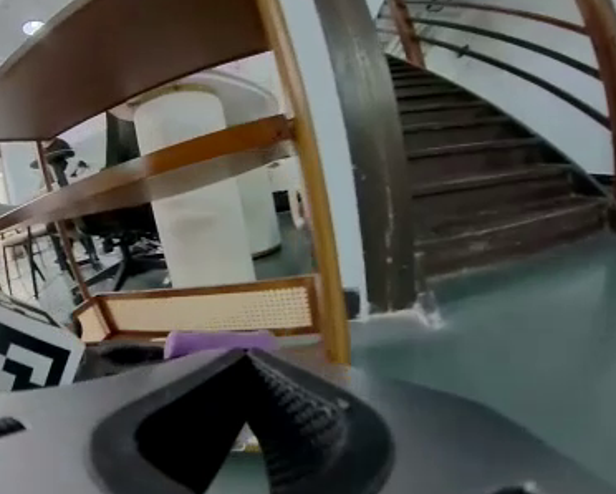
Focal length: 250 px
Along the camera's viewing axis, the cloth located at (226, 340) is 23 cm out.
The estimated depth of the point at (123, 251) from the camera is 101 cm.
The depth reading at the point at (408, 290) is 66 cm.
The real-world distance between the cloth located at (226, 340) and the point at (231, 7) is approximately 39 cm.
